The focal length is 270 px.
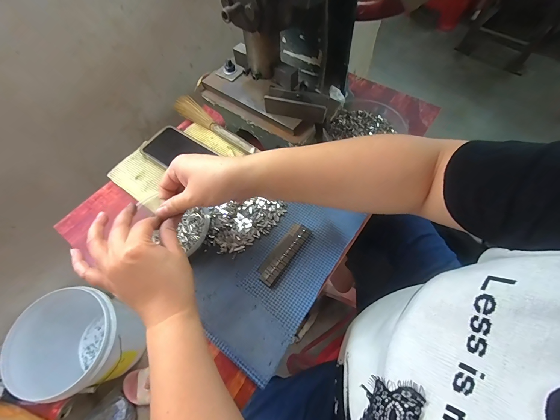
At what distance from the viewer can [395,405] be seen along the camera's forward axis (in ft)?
0.675

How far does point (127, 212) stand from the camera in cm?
30.4

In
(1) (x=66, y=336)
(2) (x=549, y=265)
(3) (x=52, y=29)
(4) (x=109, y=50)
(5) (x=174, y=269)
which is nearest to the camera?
(2) (x=549, y=265)

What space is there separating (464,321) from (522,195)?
11.9 centimetres

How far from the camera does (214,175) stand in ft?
0.912

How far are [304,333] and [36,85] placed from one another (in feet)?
3.371

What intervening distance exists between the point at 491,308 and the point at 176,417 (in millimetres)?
262

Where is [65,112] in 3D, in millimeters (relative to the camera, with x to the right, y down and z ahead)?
(-416, -188, 516)

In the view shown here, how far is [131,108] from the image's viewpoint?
59.9cm

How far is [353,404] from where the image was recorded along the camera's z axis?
28.0 centimetres

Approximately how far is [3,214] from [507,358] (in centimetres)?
80.5

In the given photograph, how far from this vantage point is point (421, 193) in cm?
29.8

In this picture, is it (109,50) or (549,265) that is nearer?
(549,265)

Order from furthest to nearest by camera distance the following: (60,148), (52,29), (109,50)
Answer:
(60,148) → (109,50) → (52,29)

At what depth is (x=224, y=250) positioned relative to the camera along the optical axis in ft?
1.261

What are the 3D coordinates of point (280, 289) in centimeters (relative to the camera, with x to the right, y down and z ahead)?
(0.0, 10.7, 35.8)

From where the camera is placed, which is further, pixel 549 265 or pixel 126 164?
pixel 126 164

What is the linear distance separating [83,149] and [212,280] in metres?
0.455

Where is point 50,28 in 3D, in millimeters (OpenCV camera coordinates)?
(-365, -289, 424)

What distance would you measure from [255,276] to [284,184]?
145mm

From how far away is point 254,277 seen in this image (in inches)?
14.41

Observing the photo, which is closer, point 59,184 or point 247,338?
point 247,338

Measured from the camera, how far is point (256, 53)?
361mm
